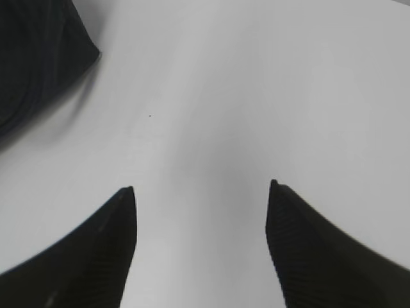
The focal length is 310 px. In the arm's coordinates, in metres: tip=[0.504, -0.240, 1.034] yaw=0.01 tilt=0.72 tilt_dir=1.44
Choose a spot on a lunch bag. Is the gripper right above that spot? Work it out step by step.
Lunch bag: at (38, 58)
Spot straight below the gripper: (171, 226)
Offset right in the image ≈ -0.136 m
Offset up in the image ≈ 0.158 m
Image right, in the arm's axes = (cos(yaw), sin(yaw)) = (cos(0.01), sin(0.01)) = (1.000, 0.010)
Image up, in the arm's axes = (-sin(yaw), cos(yaw)) = (-0.010, 1.000)
Move = offset right * image right + offset up * image up = -0.136 * (1.000, 0.010) + 0.158 * (-0.010, 1.000) = (-0.138, 0.157) m
Target = tip + move = (0.504, -0.240) + (-0.138, 0.157) = (0.366, -0.083) m
Length of the move = sqrt((-0.138)^2 + 0.157^2) = 0.209 m
Lined up (within 0.02 m)? 0.209 >= 0.02, so no
